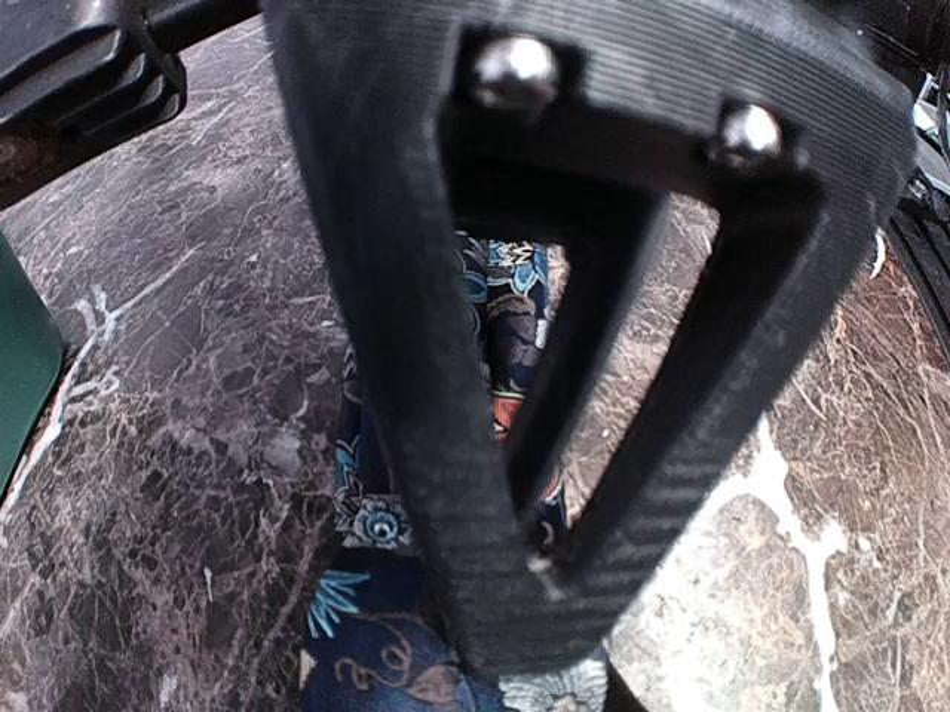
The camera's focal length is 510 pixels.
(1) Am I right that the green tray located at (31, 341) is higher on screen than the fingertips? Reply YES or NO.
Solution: YES.
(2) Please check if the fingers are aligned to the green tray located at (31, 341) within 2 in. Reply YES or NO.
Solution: NO.
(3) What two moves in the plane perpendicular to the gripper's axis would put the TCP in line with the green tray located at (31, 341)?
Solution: Left: 0.136 m, up: 0.043 m.
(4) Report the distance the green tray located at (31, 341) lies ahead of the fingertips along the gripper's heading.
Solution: 0.047 m.
